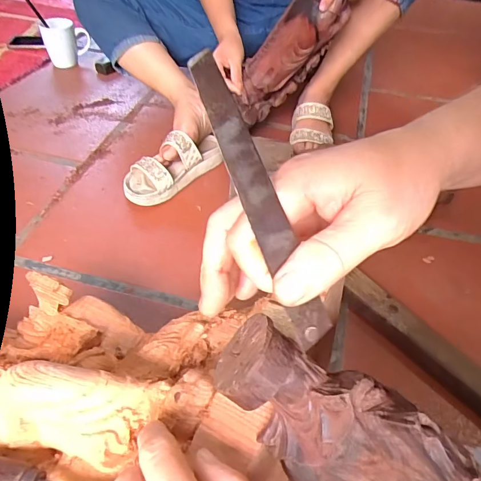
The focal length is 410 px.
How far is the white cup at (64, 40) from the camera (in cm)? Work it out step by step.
Edges: (41, 38), (90, 38)
Real size ≈ 12.6 cm
Size in the image = 90 − 41 = 49 px
Depth = focal length × real size / size in the image = 410 × 12.6 / 49 = 105.4 cm
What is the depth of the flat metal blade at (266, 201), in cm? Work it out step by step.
Edges: (200, 53), (317, 339)
Real size ≈ 14.1 cm
Size in the image = √((317 − 200)² + (339 − 53)²) = 309 px
Depth = focal length × real size / size in the image = 410 × 14.1 / 309 = 18.7 cm
